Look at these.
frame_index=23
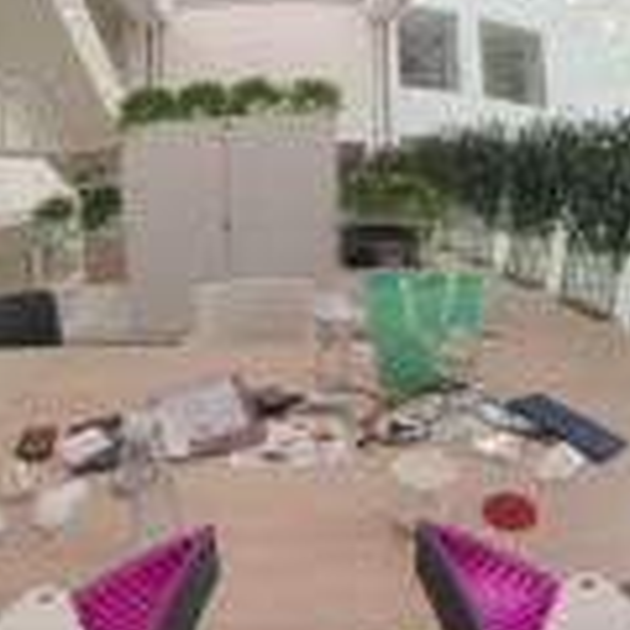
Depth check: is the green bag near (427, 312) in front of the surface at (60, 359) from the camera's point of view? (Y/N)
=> Y
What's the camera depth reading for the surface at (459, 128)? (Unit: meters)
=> Maybe 4.55m.
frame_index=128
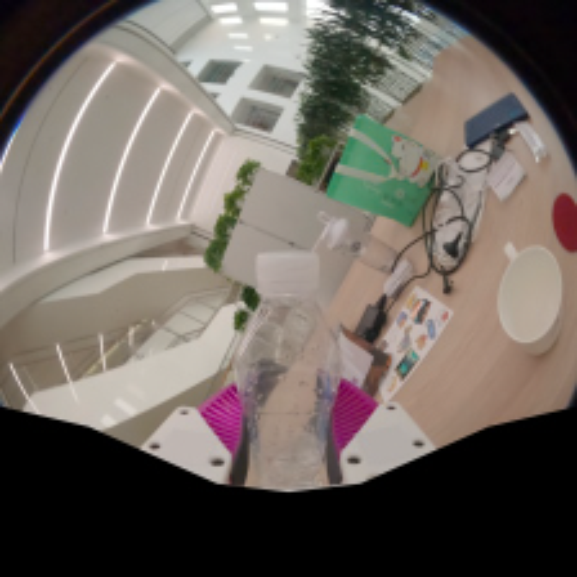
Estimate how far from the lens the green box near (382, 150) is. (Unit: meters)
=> Roughly 0.44m.
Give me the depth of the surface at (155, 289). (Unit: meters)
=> 5.03m.
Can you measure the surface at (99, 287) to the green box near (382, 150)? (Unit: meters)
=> Estimated: 5.26m.
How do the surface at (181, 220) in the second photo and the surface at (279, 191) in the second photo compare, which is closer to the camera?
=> Going with the surface at (279, 191) in the second photo.
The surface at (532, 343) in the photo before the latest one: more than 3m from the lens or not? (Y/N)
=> N
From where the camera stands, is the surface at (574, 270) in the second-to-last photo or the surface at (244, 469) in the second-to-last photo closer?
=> The surface at (244, 469) in the second-to-last photo sits closer.
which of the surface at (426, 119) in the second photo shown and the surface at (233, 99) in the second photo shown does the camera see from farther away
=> Farther: the surface at (233, 99) in the second photo shown
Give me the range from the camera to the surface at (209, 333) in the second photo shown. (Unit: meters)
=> The depth is 4.76m.
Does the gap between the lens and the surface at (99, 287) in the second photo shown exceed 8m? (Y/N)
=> N
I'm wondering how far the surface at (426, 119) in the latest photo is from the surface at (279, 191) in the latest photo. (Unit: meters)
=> About 2.30m, straight-line.
